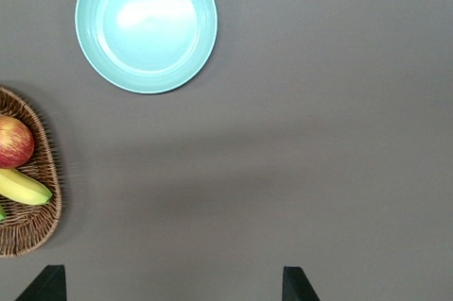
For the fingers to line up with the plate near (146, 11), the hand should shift 66mm to the left.
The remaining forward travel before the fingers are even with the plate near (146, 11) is 380mm.
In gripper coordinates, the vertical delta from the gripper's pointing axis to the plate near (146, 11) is 209mm up.
